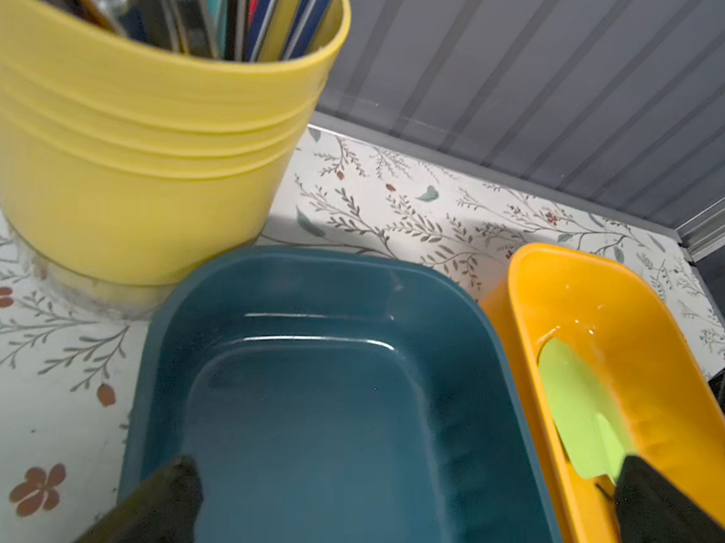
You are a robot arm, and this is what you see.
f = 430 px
[request] How much reach is still needed along the approach axis to get level with the pencil cup in inches?
[reply] Approximately 2.2 inches.
[request] need to line the fingers up with the pencil cup, which way, left or right?
[reply] Left.
[request] image from the wrist: is it up or down to get on the pencil cup
[reply] Up.
